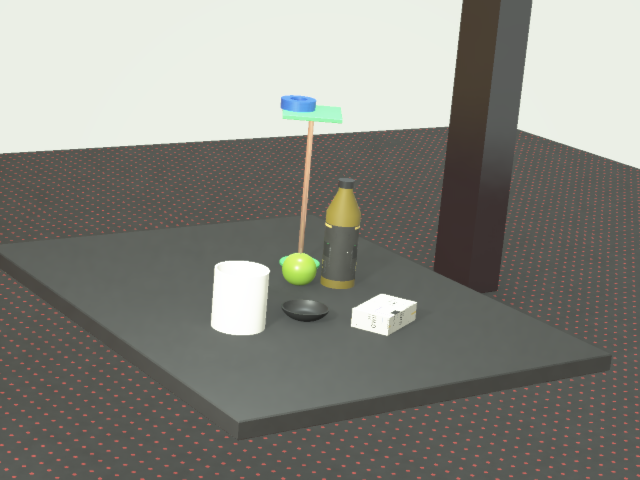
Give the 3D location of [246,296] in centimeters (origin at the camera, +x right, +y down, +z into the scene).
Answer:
(-12.0, 9.2, 249.1)

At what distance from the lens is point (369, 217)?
672.5cm

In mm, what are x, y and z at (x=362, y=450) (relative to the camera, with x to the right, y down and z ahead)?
(119, 589, 4286)

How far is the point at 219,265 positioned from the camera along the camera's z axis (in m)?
2.540

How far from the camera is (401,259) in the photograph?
3.007 meters

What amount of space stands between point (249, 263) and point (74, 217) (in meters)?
3.875

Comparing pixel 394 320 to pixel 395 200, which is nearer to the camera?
pixel 394 320

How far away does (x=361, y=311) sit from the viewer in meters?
2.578

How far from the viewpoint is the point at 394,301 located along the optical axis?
2.640 meters

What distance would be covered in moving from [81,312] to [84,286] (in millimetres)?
130

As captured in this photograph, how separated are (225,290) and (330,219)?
343 millimetres

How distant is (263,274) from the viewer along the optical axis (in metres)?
2.550

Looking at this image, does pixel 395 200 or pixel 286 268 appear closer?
pixel 286 268

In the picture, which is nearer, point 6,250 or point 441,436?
point 6,250

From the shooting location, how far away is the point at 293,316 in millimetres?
2581

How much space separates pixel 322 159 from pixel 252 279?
5.279m

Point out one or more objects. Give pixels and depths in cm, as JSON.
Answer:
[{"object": "bowl", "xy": [305, 309], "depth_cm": 264.1}]

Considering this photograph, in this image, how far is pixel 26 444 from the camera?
413.7 centimetres
